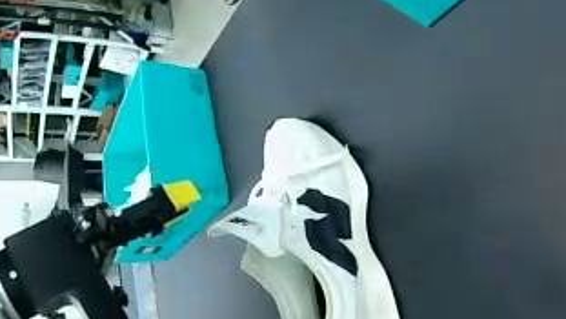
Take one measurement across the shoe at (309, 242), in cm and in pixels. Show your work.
Real span ≈ 13.8 cm
Edge pixels: (252, 275), (366, 211)
Apparent span = √((366 - 252)² + (275 - 211)²) = 131 px
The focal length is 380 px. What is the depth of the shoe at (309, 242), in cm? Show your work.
Distance from the camera = focal length × real span / apparent span = 380 × 13.8 / 131 = 40.0 cm
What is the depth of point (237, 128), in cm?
63.8
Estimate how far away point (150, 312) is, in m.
1.056
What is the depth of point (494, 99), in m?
0.269
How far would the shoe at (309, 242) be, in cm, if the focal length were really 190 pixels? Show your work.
Distance from the camera = focal length × real span / apparent span = 190 × 13.8 / 131 = 20.0 cm
